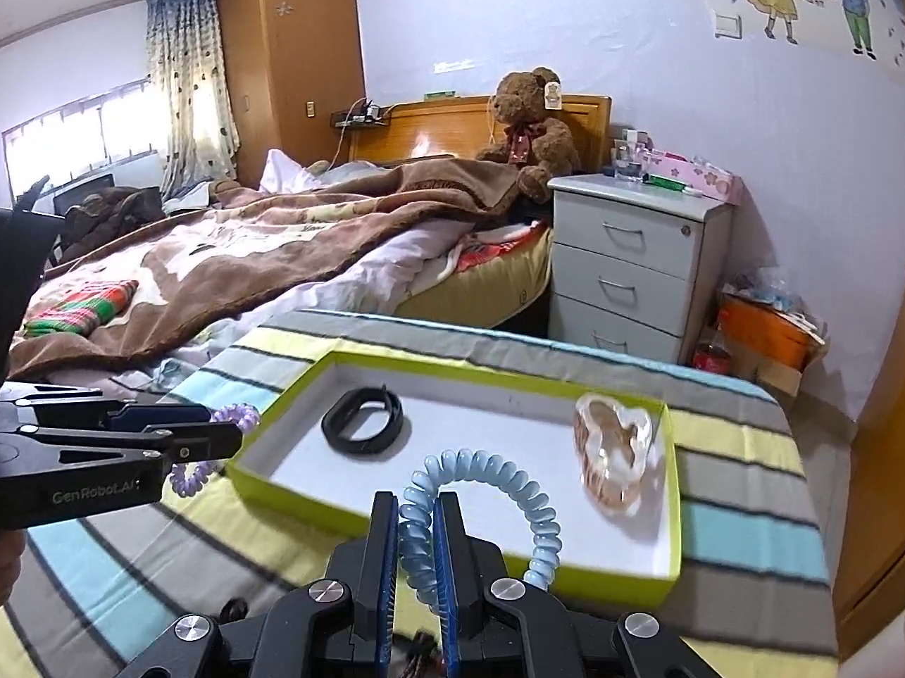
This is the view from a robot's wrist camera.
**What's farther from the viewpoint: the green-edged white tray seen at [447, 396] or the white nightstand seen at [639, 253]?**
the white nightstand

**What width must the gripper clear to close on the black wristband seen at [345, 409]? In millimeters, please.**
approx. 59 millimetres

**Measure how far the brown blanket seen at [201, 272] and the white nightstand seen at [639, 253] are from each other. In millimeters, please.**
approx. 968 millimetres

